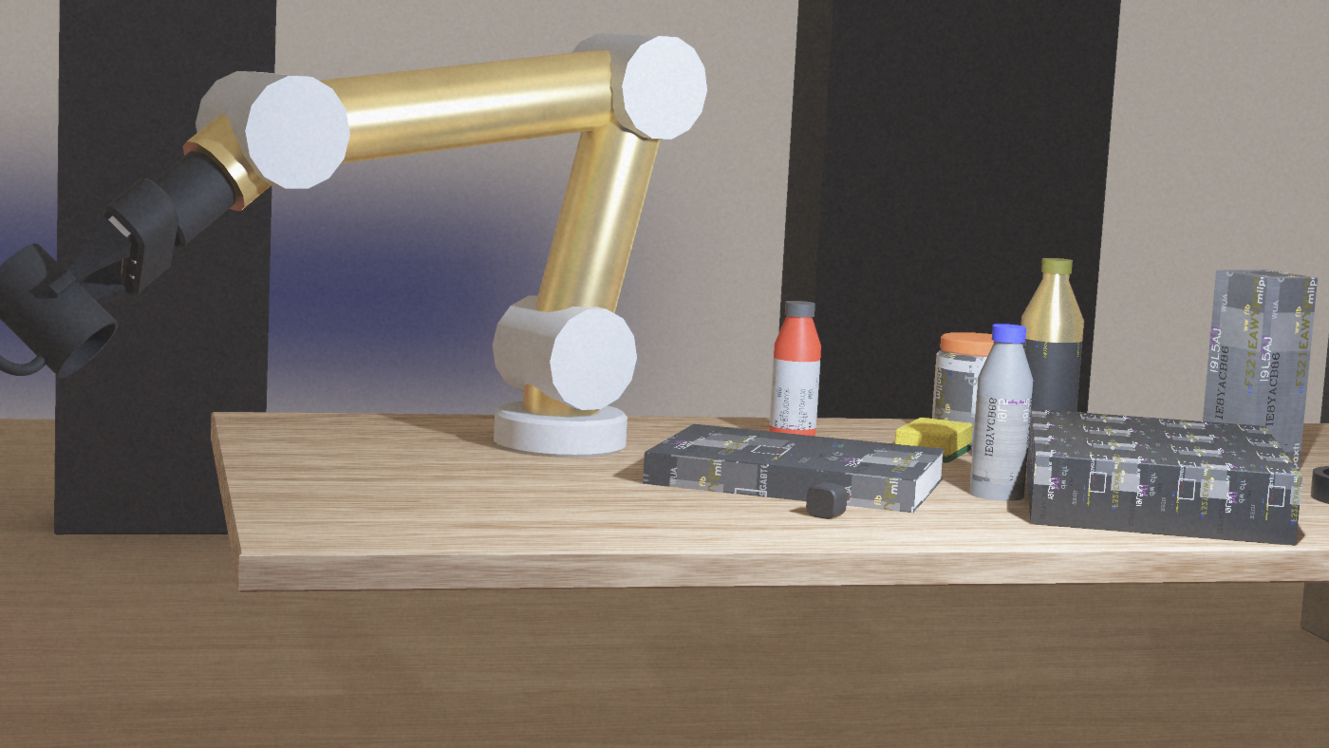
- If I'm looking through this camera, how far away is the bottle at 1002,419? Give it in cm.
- 194 cm.
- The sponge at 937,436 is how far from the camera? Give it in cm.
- 213 cm.
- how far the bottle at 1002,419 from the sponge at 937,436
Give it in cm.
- 19 cm.
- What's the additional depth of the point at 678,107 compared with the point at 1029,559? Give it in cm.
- 30 cm.
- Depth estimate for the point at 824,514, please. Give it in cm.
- 184 cm.
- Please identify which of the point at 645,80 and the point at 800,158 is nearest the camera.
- The point at 645,80.
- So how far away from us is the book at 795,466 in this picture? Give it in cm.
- 191 cm.
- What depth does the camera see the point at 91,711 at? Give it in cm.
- 357 cm.
